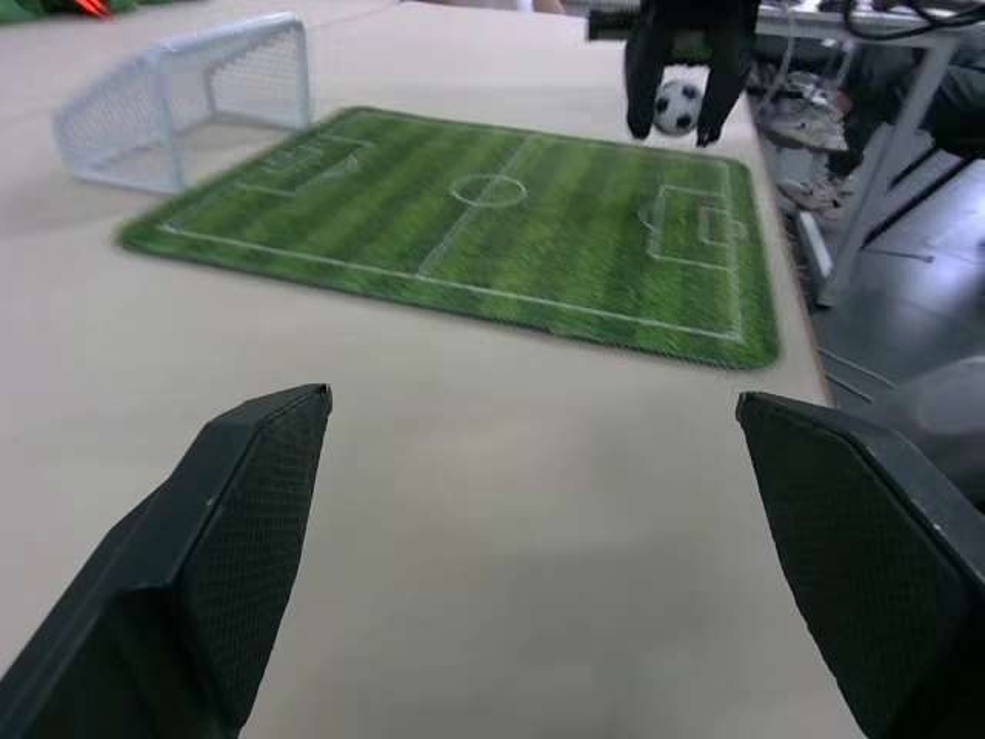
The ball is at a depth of 11.2 inches.
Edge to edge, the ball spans 0.8 inches.
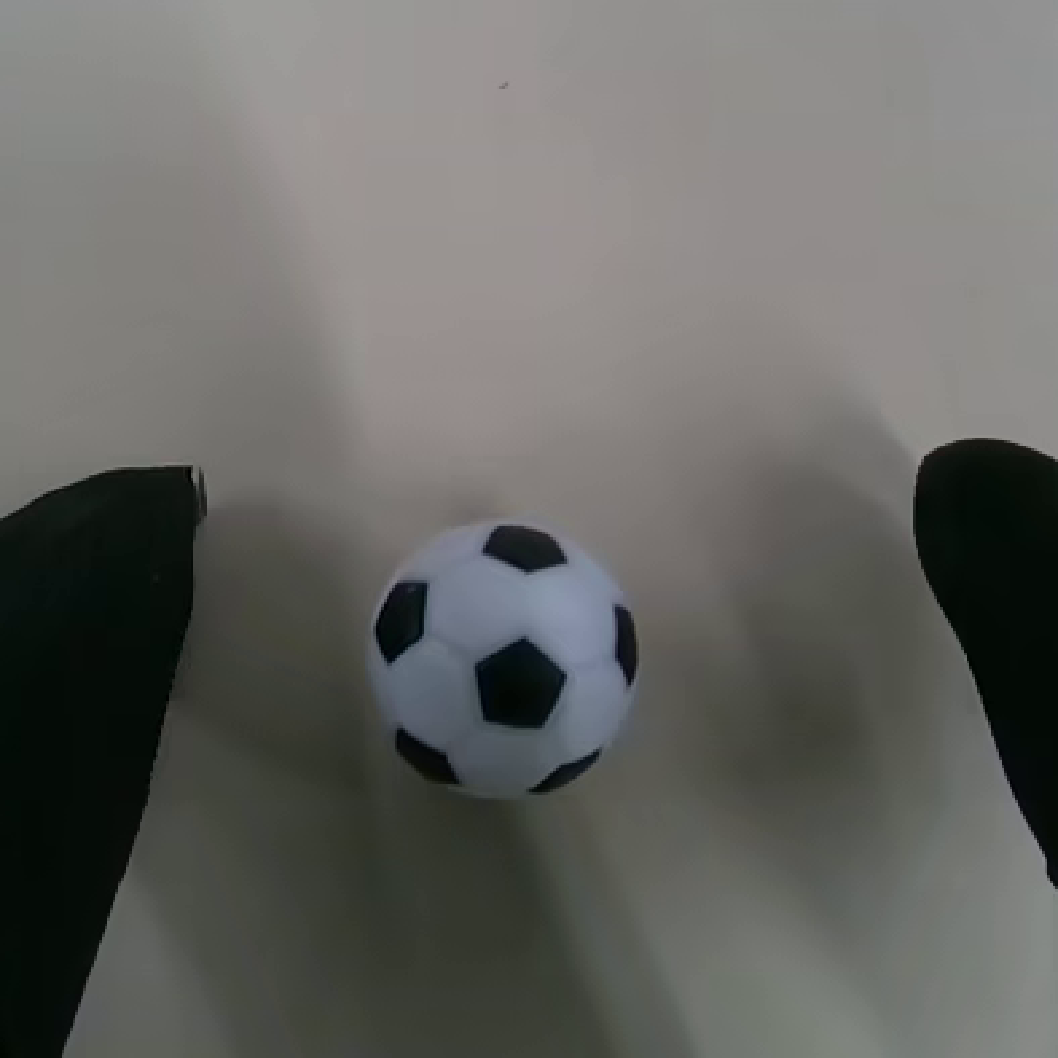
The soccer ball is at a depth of 3.1 inches.
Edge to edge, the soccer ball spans 0.8 inches.
